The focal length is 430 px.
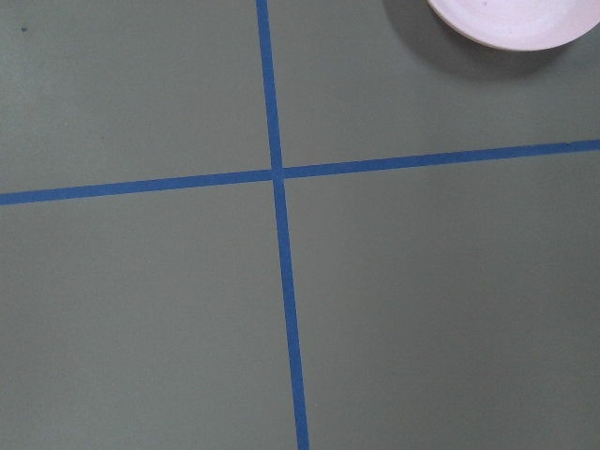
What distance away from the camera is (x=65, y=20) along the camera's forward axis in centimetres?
40.2

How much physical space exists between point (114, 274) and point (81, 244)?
0.134 ft

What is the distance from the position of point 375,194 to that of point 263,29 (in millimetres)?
187

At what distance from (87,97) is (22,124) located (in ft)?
0.210

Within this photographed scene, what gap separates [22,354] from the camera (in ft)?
1.252

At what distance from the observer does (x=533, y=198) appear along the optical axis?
1.329ft

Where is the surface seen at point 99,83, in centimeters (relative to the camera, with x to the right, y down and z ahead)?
(-18.4, -13.2, 40.0)

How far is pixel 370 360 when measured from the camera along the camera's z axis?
1.282 ft

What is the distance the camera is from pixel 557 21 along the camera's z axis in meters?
0.408

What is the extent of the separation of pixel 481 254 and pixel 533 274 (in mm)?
52

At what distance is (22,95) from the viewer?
39.7 centimetres

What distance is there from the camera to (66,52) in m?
0.401

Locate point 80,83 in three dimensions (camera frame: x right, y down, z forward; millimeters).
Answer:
(-202, -132, 399)

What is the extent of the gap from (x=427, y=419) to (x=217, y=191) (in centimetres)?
27.9

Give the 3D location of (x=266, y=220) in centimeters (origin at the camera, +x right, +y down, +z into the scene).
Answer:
(-3.0, -0.6, 39.6)

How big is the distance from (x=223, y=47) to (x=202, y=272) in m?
0.209

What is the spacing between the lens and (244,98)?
40.3 centimetres

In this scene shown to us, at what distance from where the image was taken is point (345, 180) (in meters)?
0.401
